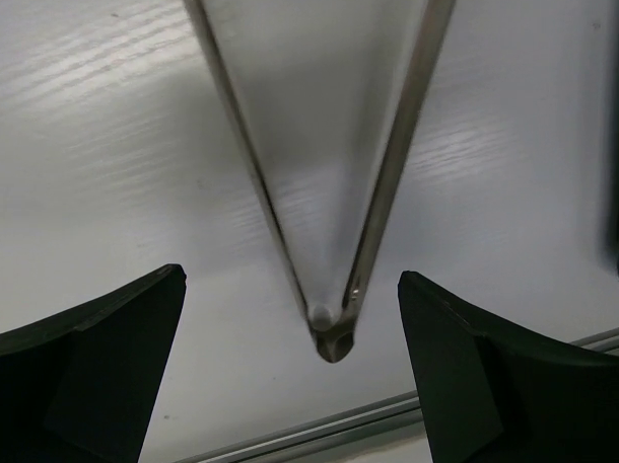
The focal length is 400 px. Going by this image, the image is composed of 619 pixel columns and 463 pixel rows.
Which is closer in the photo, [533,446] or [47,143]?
[533,446]

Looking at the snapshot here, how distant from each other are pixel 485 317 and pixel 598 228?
0.171 m

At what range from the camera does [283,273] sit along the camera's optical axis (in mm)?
209

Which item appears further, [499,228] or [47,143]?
[499,228]

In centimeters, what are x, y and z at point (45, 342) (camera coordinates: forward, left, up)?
(7.6, 5.1, -2.2)

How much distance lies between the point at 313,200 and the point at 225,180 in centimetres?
4.2

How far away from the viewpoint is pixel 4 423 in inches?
2.50

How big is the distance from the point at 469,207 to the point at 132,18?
0.562ft

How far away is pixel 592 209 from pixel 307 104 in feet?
0.536

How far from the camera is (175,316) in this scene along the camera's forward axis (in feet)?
0.470

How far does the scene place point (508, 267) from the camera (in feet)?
0.741

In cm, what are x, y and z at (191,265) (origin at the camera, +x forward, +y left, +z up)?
(20.0, 5.9, -1.7)

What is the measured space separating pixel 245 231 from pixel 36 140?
0.096 meters

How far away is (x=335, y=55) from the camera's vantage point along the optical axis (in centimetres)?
16.1

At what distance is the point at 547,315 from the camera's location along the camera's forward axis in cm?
24.9

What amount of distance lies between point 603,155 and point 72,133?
0.246 metres

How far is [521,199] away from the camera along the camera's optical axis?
204 mm

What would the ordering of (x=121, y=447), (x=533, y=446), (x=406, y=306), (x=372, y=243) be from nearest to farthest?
(x=533, y=446) < (x=121, y=447) < (x=406, y=306) < (x=372, y=243)

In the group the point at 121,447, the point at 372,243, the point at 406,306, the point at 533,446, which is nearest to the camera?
the point at 533,446

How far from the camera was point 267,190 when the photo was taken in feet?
0.608

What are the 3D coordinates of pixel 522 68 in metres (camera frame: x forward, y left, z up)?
(0.172, -0.092, 0.071)

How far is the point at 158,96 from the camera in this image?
16.0cm
